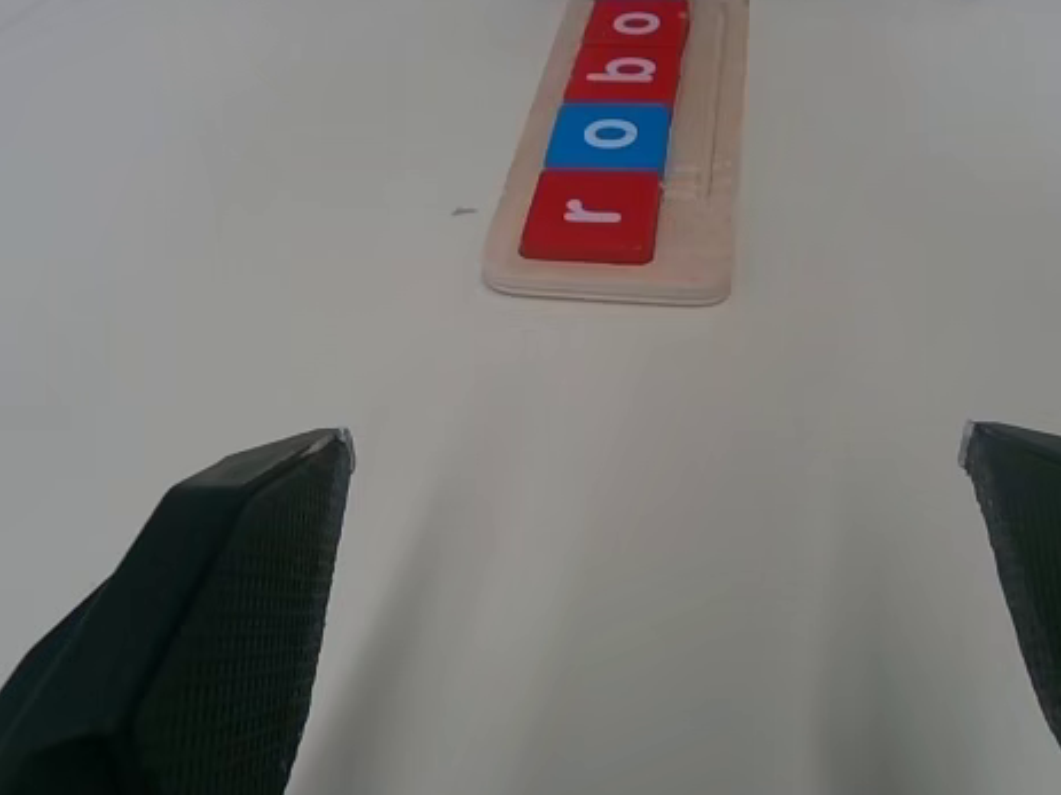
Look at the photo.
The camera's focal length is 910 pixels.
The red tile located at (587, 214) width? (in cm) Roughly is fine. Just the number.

3

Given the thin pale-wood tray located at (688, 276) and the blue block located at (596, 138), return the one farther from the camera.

blue block

